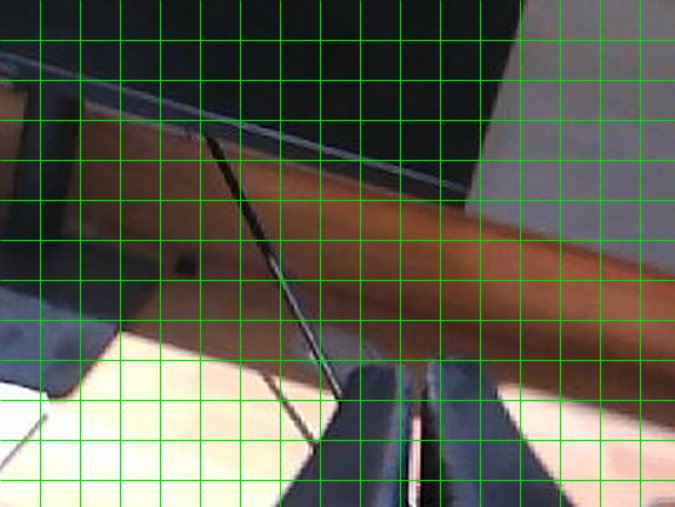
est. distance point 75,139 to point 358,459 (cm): 71.6
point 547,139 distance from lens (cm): 140.3
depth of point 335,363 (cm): 78.2
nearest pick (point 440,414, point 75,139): point 440,414
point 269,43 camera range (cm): 63.1
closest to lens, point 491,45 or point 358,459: point 358,459
